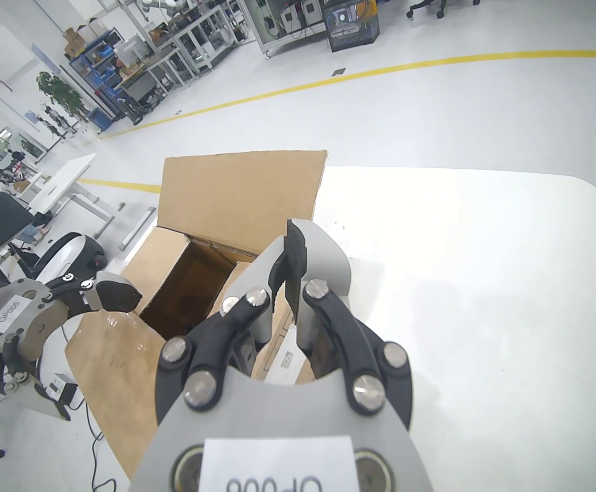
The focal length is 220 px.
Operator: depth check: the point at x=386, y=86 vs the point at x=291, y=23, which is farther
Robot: The point at x=291, y=23.
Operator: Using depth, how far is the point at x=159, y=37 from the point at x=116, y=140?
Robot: 213 cm.
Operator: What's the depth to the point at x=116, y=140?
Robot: 402 cm.
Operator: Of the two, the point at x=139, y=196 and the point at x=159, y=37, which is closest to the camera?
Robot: The point at x=139, y=196.
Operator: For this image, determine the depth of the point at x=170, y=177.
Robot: 36 cm.
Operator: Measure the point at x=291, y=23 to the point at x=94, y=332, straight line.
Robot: 377 cm.
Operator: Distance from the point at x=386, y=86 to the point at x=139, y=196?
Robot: 247 cm.
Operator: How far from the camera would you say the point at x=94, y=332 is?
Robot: 30 cm.
